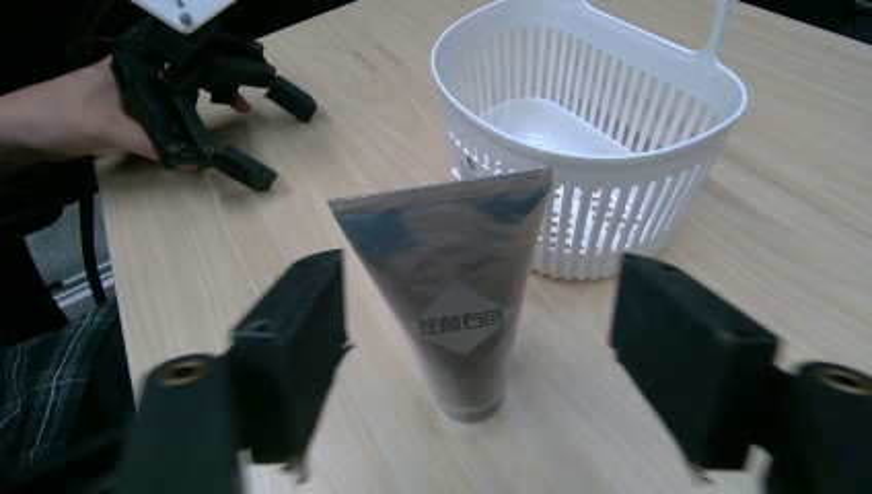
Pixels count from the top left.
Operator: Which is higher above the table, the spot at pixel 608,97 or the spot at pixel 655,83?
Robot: The spot at pixel 655,83.
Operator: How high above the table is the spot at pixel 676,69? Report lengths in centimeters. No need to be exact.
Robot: About 9 cm.
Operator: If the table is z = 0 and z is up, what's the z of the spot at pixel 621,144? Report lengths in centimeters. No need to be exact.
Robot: About 3 cm.
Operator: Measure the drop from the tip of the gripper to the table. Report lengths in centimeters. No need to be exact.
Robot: About 14 cm.
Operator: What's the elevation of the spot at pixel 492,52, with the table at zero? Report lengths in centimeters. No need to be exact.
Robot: About 7 cm.
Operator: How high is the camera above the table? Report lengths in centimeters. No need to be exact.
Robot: About 23 cm.
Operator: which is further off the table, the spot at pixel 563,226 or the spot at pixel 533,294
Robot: The spot at pixel 563,226.
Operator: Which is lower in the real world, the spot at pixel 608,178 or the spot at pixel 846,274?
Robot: The spot at pixel 846,274.
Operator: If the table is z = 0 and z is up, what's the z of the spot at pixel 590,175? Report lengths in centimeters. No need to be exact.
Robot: About 9 cm.
